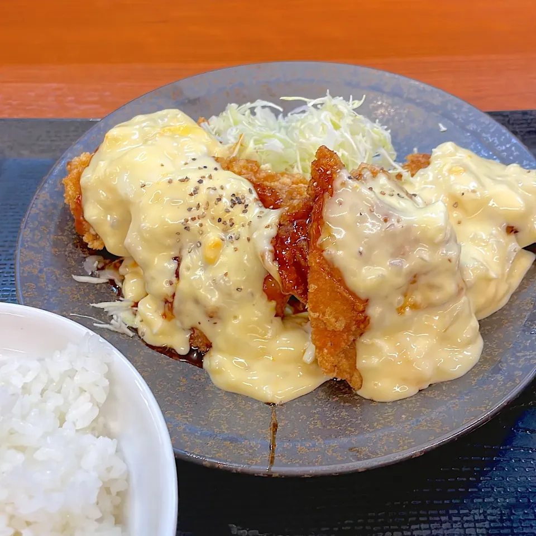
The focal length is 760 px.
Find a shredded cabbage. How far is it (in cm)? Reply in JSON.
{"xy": [302, 133], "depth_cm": 38.6}
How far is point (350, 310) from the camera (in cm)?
29.2
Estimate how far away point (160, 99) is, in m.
0.397
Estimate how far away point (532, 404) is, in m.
0.313
